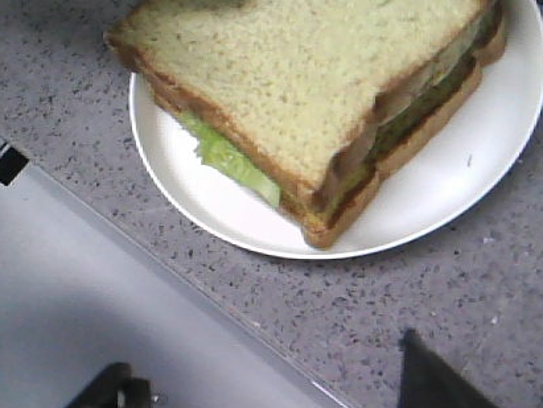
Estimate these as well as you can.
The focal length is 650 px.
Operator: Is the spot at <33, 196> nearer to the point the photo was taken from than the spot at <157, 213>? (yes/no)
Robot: No.
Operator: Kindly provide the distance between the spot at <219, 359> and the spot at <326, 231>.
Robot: Approx. 101.6 centimetres.
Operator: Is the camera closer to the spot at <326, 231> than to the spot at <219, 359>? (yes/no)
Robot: Yes.
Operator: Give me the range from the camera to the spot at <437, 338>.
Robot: Approx. 25.7 centimetres.
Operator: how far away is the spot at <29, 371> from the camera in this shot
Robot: Approx. 125.4 centimetres.
